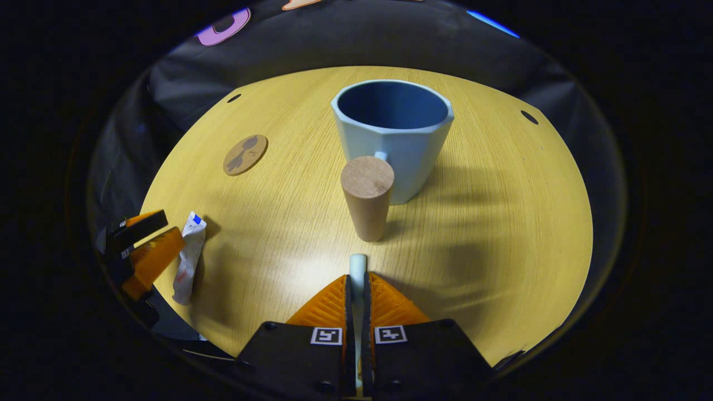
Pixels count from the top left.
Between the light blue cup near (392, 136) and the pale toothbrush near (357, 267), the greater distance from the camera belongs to the pale toothbrush.
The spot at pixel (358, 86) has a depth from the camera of 10 cm.
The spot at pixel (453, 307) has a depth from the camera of 12 cm.
